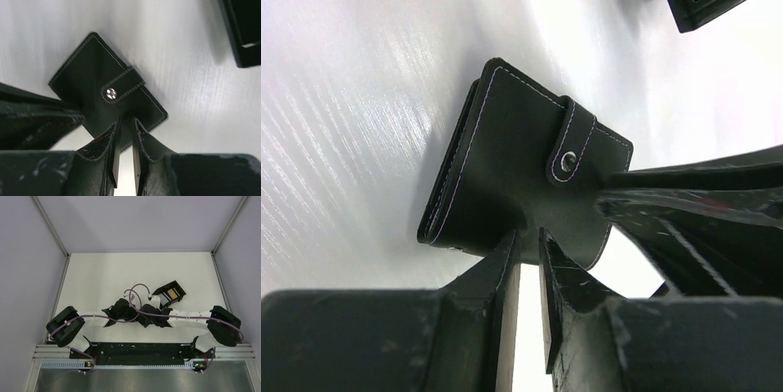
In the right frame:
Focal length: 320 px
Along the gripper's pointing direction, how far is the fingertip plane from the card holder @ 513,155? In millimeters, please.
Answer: 19 mm
